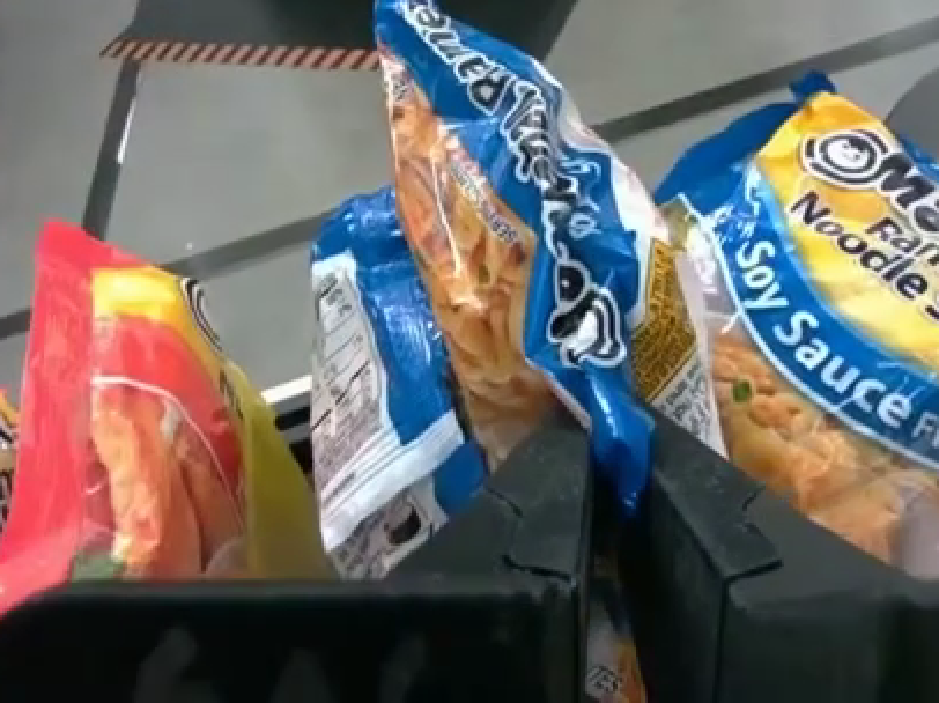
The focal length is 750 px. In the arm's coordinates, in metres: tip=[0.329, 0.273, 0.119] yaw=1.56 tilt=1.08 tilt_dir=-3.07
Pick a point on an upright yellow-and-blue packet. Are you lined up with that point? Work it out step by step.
Upright yellow-and-blue packet: pixel (505, 267)
Where the gripper would land if lowered straight down: (601, 424)
Error right in the image ≈ -0.011 m
Error up in the image ≈ 0.018 m
Image right, in the arm's axes = (cos(yaw), sin(yaw)) = (cos(1.56), sin(1.56)) = (0.011, 1.000)
Image up, in the arm's axes = (-sin(yaw), cos(yaw)) = (-1.000, 0.011)
Move = error right × image right + error up × image up = -0.011 × (0.011, 1.000) + 0.018 × (-1.000, 0.011) = (-0.018, -0.011) m
Target = tip + move = (0.329, 0.273) + (-0.018, -0.011) = (0.311, 0.262) m
Distance to move = √((-0.018)² + (-0.011)²) = 0.021 m
Lined up (within 0.02 m)? 0.021 ≥ 0.02, so no
